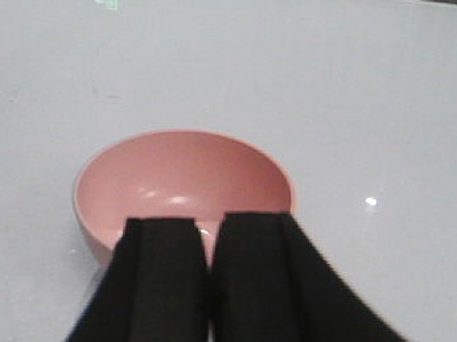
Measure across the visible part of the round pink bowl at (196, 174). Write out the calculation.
True size ≈ 13.4 cm
Opposite edges: (74, 201), (291, 187)
Size in pixels = √((291 − 74)² + (201 − 187)²) = 217 px
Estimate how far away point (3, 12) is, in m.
0.790
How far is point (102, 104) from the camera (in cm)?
59.6
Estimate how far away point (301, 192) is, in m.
0.486
